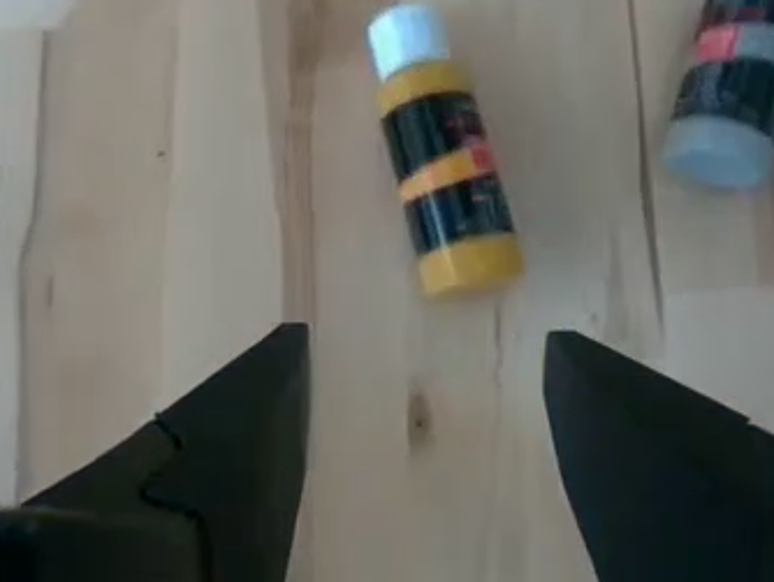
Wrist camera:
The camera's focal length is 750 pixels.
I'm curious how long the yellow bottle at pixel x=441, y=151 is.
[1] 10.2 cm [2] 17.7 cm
1
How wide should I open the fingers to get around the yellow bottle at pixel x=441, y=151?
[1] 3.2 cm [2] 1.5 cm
1
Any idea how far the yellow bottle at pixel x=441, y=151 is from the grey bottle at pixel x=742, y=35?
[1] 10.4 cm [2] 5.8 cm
1
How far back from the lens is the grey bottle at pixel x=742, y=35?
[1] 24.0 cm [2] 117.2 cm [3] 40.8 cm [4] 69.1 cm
1
